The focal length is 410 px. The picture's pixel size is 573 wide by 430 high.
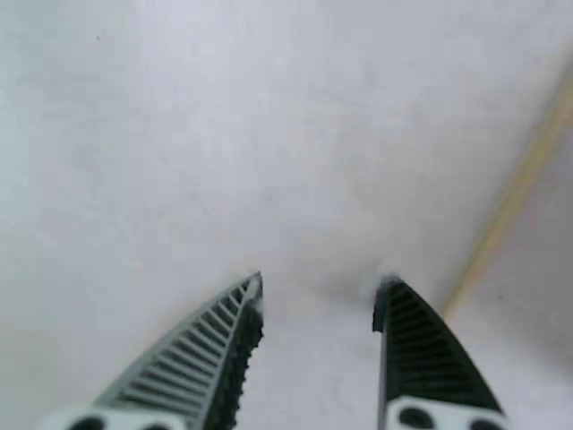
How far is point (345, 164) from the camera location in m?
0.12

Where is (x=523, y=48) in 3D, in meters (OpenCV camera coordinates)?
(0.066, -0.044, 0.110)

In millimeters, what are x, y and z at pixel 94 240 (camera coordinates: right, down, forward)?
(-58, 10, 130)

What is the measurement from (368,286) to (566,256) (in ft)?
0.19

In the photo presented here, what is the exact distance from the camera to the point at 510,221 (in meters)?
0.12

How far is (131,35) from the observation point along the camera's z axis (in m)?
0.12

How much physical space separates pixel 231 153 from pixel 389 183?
0.05 meters

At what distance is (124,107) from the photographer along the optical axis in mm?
120

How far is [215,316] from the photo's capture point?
11.0 centimetres

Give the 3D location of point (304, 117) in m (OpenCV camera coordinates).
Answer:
(0.008, -0.027, 0.117)

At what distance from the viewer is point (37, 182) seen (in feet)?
0.42

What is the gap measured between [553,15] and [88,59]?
129mm

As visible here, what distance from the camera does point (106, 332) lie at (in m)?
0.14

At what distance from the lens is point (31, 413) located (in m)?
0.15

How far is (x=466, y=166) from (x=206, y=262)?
0.08 meters

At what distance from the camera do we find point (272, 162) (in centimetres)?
12.1

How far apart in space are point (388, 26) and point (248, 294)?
0.278 feet

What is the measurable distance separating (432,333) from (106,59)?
11.4cm
